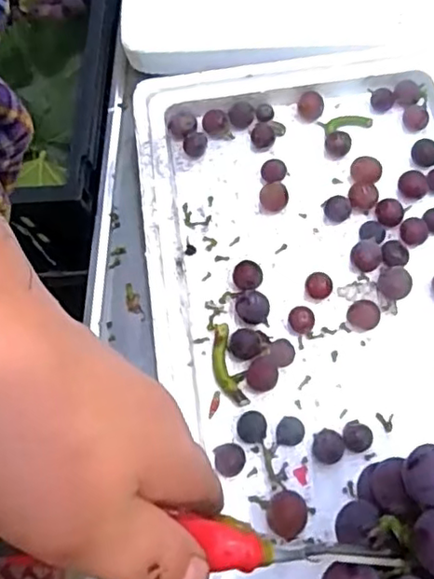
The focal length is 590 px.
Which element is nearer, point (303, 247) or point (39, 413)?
point (39, 413)

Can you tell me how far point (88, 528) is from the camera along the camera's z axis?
0.18 metres

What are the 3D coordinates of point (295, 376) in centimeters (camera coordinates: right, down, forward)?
(6.1, 6.3, 45.9)

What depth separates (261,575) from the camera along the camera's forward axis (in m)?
0.43

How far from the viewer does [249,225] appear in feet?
1.64

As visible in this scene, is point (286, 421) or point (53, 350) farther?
point (286, 421)

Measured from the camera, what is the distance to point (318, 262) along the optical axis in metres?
0.48

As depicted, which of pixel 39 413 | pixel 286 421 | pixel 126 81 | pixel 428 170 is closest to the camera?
pixel 39 413

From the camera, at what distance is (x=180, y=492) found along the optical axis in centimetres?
22.5

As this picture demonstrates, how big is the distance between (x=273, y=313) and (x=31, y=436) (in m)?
0.31

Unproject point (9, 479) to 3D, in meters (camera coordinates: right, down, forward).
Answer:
(-0.055, 0.050, 0.179)

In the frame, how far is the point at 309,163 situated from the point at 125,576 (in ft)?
1.27

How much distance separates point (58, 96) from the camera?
0.71 m

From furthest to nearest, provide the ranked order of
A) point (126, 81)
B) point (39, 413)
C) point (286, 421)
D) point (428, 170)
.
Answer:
point (126, 81), point (428, 170), point (286, 421), point (39, 413)

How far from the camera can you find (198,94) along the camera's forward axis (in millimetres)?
513

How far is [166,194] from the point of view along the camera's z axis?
482 millimetres

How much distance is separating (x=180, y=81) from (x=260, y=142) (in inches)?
3.59

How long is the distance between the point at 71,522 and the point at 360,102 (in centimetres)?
44.6

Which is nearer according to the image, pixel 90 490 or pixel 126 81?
pixel 90 490

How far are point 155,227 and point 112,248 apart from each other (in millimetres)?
67

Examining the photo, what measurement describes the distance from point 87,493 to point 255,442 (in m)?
0.26

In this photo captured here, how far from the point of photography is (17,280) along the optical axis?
185mm

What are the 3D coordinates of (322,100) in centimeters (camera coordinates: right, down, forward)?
(9.6, -17.3, 51.1)
